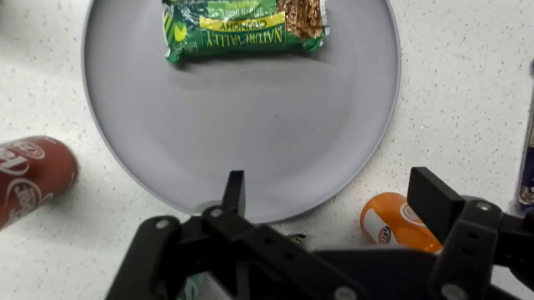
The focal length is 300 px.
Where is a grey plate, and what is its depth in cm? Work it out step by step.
Position in the image: (259, 121)
Edges: (90, 111), (394, 111)
Size in pixels = 394 − 90 = 304 px
Actual size ≈ 26.0 cm
Distance = focal length × actual size / size in pixels = 300 × 26.0 / 304 = 25.7 cm
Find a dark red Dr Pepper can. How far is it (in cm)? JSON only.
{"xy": [35, 175], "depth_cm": 22.2}
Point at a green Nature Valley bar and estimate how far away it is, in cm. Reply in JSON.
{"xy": [246, 31], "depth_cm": 23.7}
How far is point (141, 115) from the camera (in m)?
0.267
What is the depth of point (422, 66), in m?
0.282
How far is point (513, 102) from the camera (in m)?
0.296
